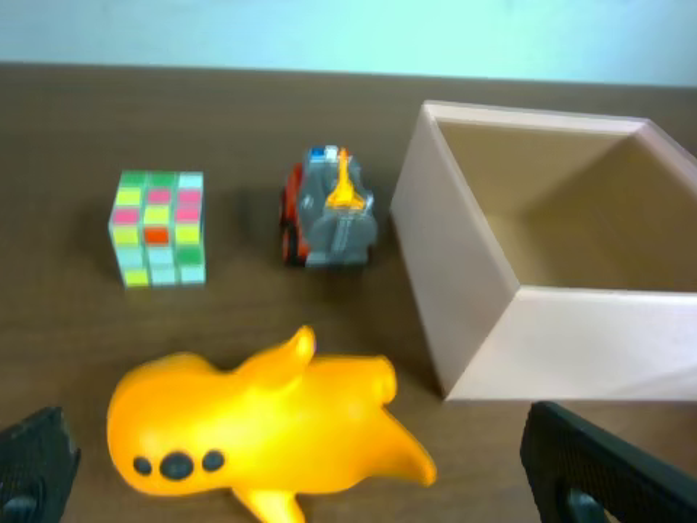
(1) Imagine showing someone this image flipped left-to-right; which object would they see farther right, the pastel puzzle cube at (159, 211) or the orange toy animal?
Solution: the pastel puzzle cube
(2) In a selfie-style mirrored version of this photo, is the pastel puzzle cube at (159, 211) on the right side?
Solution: yes
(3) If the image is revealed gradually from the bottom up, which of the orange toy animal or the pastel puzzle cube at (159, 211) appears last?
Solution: the pastel puzzle cube
